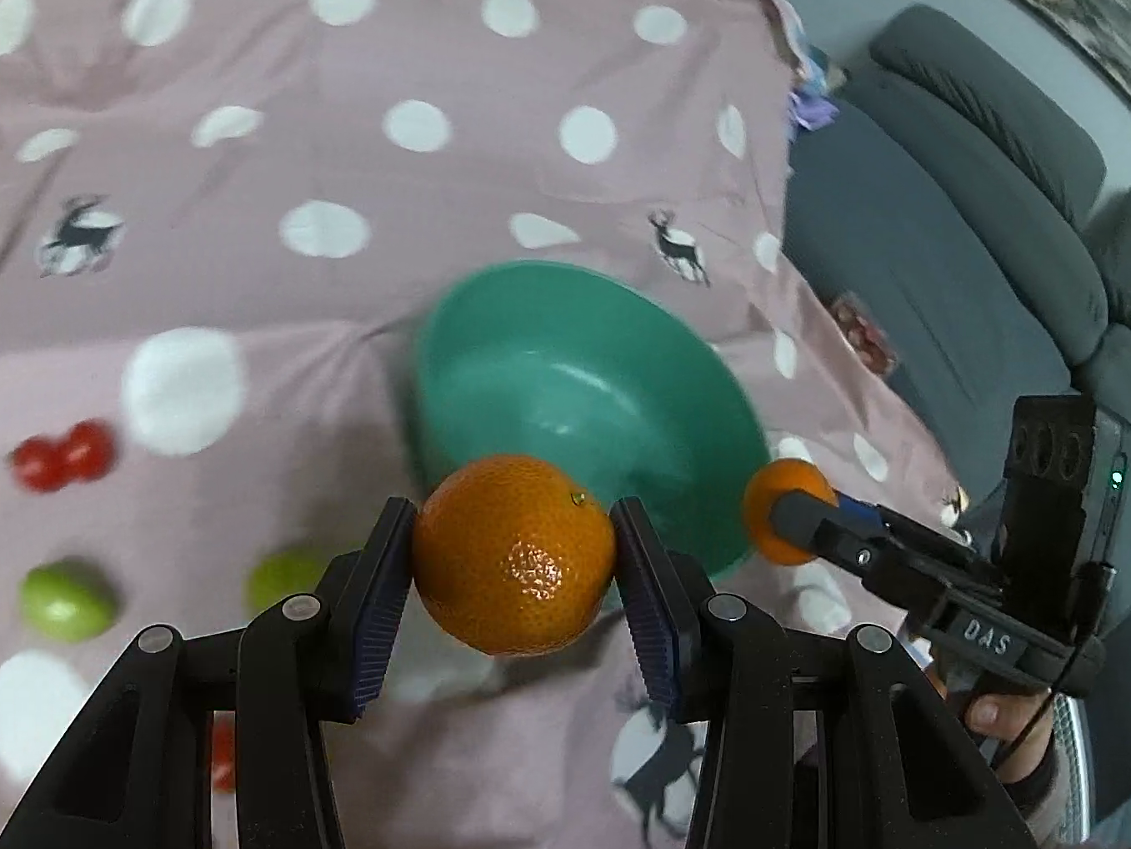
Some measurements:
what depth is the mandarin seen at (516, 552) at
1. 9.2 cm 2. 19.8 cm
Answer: 1.
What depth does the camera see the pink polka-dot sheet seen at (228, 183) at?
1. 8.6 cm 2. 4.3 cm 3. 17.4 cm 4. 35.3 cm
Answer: 4.
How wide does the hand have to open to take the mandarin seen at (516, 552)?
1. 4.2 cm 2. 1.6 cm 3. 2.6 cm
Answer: 1.
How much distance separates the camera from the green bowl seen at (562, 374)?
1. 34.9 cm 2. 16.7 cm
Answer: 1.
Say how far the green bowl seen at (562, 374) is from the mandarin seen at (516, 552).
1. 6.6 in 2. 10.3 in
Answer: 2.
